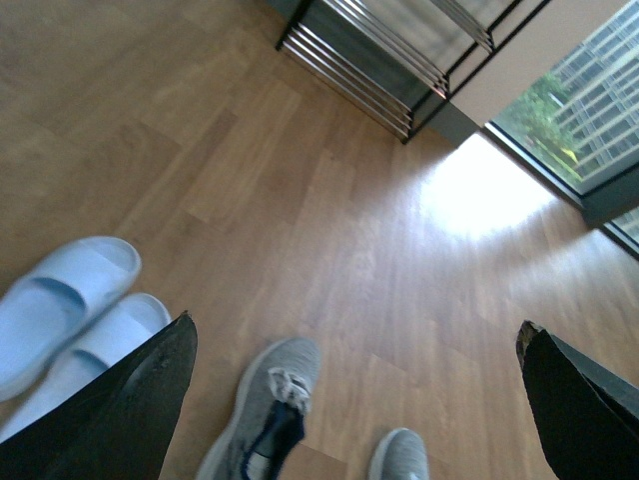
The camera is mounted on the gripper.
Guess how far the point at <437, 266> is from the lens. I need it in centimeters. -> ~96 cm.
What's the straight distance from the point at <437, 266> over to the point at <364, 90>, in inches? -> ~24 in.
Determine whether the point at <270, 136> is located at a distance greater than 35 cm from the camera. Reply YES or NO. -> YES.
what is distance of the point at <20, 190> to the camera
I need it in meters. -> ~0.55 m.
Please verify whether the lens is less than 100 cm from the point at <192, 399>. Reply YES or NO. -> YES.
